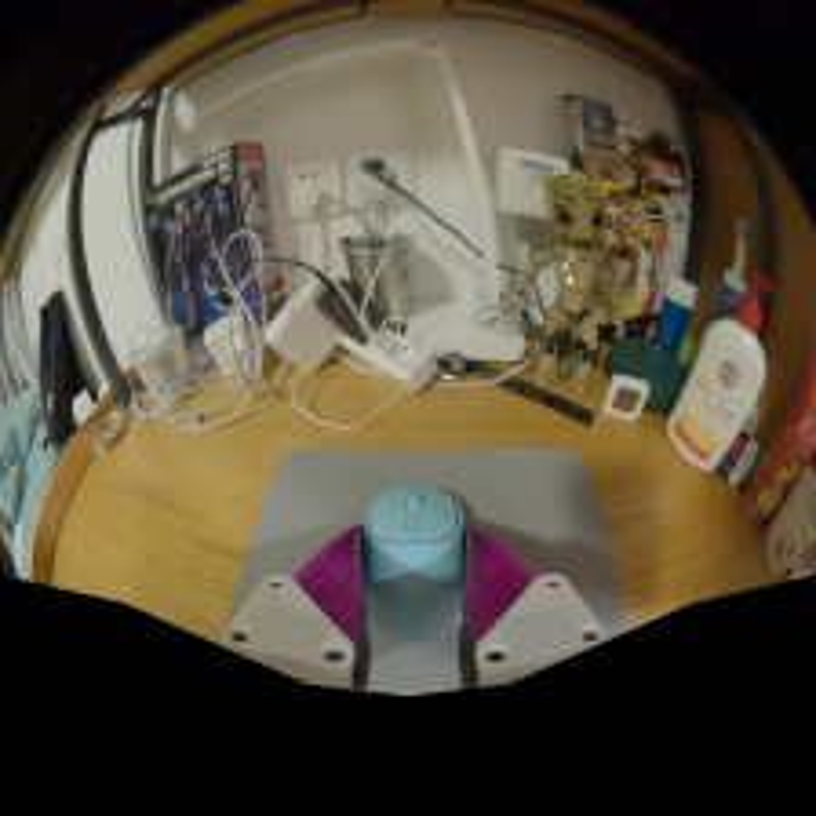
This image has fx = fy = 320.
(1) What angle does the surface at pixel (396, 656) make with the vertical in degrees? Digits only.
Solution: 89
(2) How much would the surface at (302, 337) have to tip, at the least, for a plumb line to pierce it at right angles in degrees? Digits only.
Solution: 89
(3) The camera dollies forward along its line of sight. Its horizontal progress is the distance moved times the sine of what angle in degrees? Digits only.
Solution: 49
